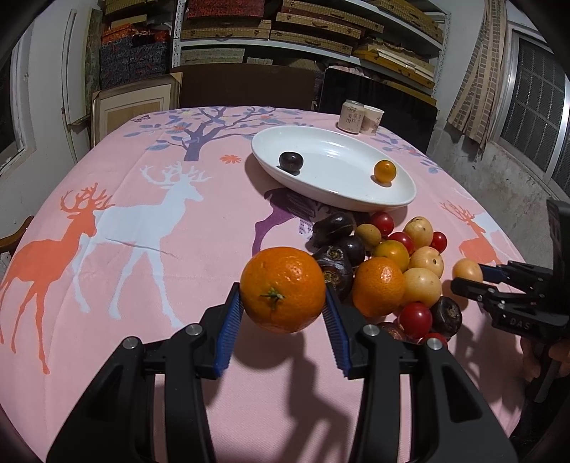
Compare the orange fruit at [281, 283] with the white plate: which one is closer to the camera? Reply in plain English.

Of the orange fruit at [281, 283] and the white plate, nearest the camera position is the orange fruit.

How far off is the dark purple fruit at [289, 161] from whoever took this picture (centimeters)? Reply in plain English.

The camera depth at the dark purple fruit at [289, 161] is 27.3 cm.

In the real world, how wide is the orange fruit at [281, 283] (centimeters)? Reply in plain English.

Side to side, the width of the orange fruit at [281, 283] is about 4.2 cm.

